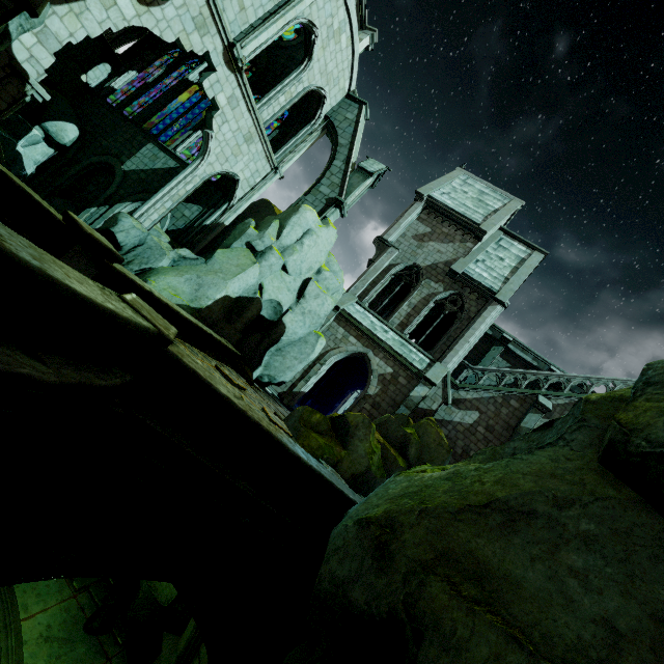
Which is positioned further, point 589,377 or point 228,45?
point 589,377

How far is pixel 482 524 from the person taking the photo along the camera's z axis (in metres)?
3.71

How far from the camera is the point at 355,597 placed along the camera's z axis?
3.37 meters

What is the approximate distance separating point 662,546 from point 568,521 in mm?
688

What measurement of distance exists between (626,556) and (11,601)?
13.2m

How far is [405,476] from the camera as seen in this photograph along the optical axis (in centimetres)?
529

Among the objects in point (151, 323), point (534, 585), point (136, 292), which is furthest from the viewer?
point (136, 292)

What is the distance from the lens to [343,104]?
19.1 m

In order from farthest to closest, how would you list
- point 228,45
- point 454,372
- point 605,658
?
point 454,372 > point 228,45 > point 605,658

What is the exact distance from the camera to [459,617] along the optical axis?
9.68ft

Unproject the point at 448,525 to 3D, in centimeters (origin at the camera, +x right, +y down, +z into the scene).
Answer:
(133, 221, 379)

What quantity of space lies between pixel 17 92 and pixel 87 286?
10.6 meters

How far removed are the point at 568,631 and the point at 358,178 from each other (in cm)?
1812

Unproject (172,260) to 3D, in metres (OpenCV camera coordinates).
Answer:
(-6.62, -2.96, 13.80)

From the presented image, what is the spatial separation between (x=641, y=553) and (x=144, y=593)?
37.6 ft

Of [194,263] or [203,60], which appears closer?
[194,263]

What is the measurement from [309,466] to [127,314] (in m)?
3.79

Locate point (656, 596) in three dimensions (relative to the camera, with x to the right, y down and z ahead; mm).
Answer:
(2541, 2069, 2602)

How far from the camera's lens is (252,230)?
14523 mm

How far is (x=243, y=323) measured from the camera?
563 inches

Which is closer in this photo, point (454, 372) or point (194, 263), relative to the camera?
point (194, 263)

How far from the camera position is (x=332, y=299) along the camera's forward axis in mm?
18047

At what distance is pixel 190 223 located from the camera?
58.4 ft
